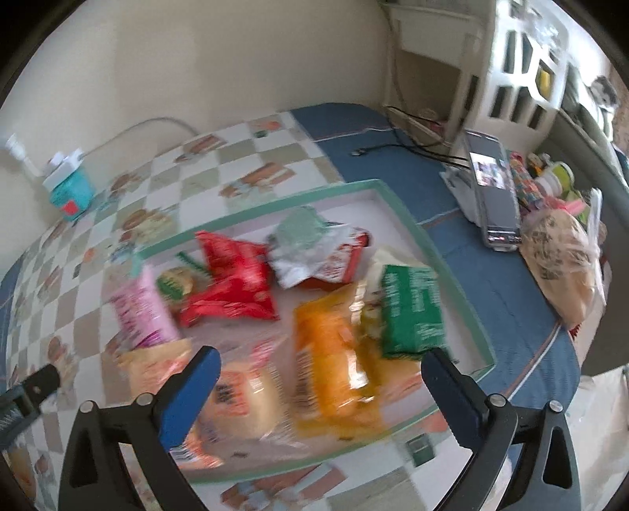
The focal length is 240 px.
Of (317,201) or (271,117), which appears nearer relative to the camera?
(317,201)

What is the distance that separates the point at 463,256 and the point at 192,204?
0.35m

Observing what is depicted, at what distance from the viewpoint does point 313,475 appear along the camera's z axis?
0.14 m

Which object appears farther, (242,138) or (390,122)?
(390,122)

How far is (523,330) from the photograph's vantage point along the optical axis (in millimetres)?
192

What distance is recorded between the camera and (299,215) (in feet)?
0.67

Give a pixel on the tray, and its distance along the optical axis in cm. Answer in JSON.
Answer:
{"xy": [408, 220], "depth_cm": 23.1}

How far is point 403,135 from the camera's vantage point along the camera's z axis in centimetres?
37.6

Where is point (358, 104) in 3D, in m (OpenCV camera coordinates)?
(0.094, -0.407, 0.459)

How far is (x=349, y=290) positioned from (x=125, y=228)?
13.22 inches

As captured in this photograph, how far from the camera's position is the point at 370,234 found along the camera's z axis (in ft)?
0.82

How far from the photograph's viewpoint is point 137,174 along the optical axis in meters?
0.34

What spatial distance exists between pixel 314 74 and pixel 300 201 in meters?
0.37

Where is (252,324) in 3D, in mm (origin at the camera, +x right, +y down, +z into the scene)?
(-56, 41, 198)

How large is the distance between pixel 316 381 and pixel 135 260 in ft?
0.73

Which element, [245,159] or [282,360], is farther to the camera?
[245,159]

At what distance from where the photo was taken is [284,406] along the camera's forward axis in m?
0.15

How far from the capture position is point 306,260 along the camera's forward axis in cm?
18.5
